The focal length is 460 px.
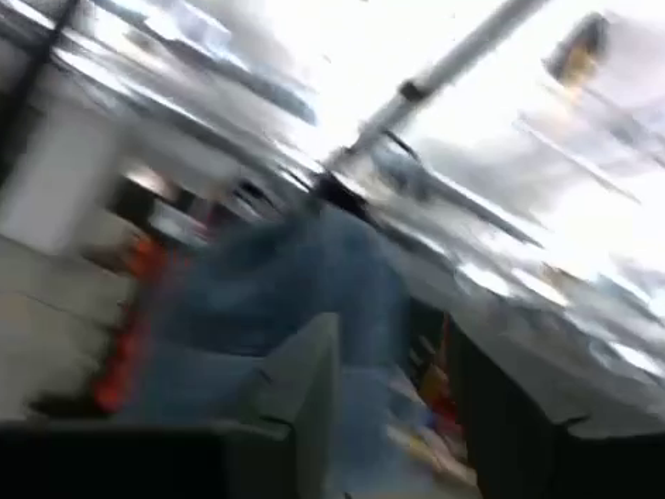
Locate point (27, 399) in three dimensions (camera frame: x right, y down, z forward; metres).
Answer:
(-1.702, 0.838, 2.561)

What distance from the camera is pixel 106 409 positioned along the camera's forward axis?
8.109 feet

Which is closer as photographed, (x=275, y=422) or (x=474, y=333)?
(x=275, y=422)

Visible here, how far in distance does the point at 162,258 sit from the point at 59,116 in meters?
3.464

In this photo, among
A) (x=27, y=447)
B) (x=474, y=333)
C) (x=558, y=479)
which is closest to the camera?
(x=27, y=447)

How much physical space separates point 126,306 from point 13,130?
7.185 feet

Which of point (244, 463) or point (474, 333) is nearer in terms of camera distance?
point (244, 463)

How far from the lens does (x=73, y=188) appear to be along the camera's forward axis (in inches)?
200.47

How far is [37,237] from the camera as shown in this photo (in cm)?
506.4

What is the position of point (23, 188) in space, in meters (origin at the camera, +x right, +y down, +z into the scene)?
(-3.372, -0.668, 5.024)

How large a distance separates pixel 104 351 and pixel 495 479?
2.868 meters

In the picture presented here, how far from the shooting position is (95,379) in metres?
2.554

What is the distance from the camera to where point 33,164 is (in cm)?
502.4

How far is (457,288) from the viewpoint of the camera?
5.281m

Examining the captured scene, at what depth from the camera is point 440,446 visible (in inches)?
103.60

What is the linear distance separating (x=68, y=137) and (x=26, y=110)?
5.239 metres

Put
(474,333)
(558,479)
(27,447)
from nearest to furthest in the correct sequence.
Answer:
1. (27,447)
2. (558,479)
3. (474,333)

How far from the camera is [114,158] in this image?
510.7 centimetres

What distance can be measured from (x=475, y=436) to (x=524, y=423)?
2.1 centimetres

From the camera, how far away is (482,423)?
8.1 cm

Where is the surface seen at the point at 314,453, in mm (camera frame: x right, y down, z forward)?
(-3, 33, 74)

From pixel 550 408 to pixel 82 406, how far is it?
2904 mm

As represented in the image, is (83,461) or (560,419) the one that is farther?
(560,419)
